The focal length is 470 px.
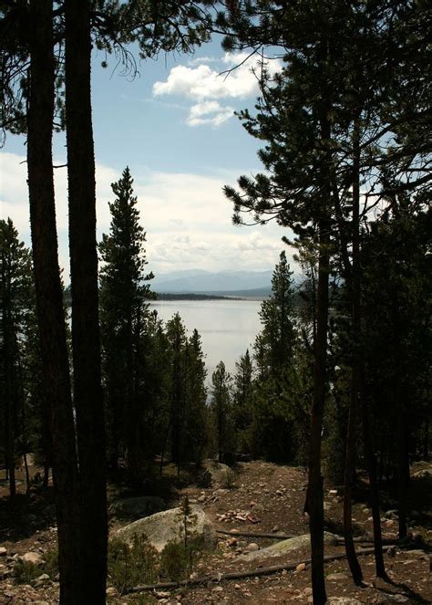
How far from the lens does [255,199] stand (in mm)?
6320

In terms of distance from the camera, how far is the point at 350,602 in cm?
727

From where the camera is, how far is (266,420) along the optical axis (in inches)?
1208

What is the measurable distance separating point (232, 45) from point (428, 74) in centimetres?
225

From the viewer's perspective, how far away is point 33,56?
4.87m

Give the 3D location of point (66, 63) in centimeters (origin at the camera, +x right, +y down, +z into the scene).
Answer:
(-162, -258, 509)

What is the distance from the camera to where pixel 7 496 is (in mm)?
20953

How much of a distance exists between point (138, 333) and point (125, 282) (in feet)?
8.55

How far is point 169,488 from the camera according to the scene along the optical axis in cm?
2339

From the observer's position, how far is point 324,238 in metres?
6.42

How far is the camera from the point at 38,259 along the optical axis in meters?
4.90

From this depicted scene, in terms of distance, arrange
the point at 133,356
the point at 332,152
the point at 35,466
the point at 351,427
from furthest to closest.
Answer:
the point at 35,466
the point at 133,356
the point at 351,427
the point at 332,152

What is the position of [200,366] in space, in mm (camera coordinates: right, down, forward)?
(-1163, 4653, 34375)

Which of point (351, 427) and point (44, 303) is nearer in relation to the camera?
point (44, 303)

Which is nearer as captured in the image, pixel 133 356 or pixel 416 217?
pixel 416 217

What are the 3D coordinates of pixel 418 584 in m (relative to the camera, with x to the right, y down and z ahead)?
(3.60, 4.99, 8.36)

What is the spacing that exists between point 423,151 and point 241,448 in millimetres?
36442

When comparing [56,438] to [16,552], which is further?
[16,552]

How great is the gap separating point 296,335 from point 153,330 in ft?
44.9

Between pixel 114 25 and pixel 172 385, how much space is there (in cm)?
2572

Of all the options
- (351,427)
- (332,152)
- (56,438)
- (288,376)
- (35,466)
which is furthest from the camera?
(35,466)

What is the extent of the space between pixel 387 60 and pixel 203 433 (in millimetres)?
29344

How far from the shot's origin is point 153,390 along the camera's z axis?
23688 millimetres
